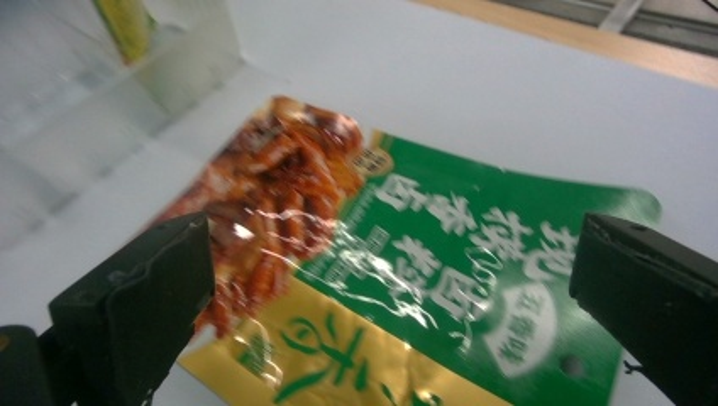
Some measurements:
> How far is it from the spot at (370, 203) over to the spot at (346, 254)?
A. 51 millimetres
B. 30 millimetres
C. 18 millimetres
B. 30 millimetres
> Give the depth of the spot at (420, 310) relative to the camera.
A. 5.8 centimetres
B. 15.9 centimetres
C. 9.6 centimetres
B. 15.9 centimetres
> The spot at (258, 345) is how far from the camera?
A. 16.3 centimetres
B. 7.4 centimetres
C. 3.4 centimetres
A. 16.3 centimetres
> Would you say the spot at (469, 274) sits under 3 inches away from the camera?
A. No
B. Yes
A. No
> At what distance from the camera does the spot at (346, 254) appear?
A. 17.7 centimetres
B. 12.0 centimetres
A. 17.7 centimetres
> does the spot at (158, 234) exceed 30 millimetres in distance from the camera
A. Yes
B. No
A. Yes
